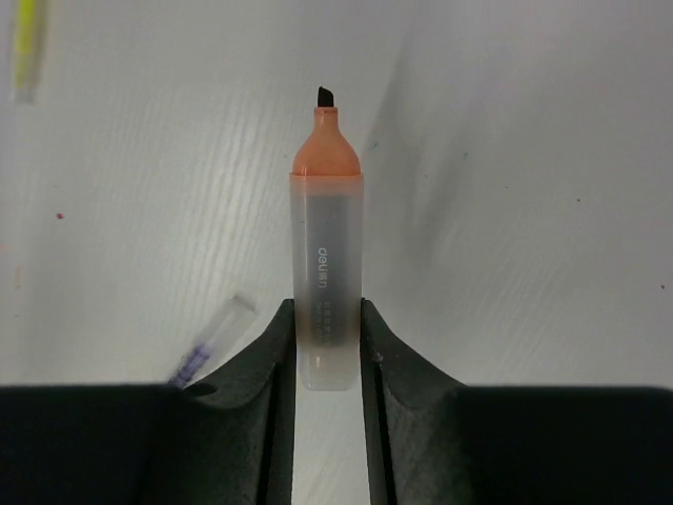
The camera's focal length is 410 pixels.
If I'm looking through this camera, how far away is the point at 269,438? Roughly is fine.
8 centimetres
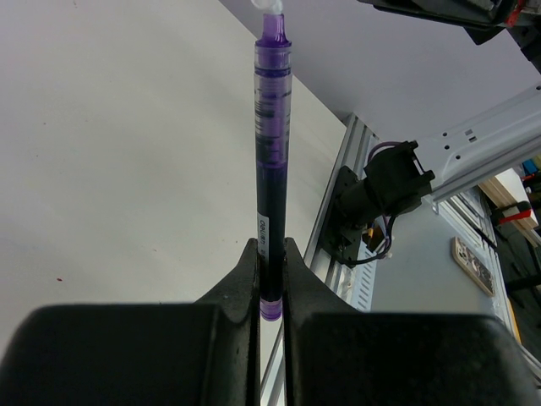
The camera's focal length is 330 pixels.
If I'm looking through this camera, how far away is the point at 194,282? Roughly is fine.
33 centimetres
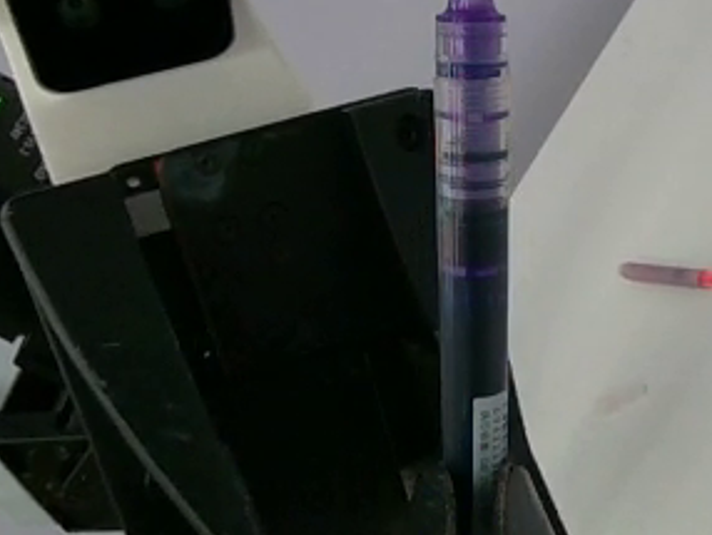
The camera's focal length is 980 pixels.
If I'm looking through this camera, how far away is the point at 143,284? Roughly is fine.
19 centimetres
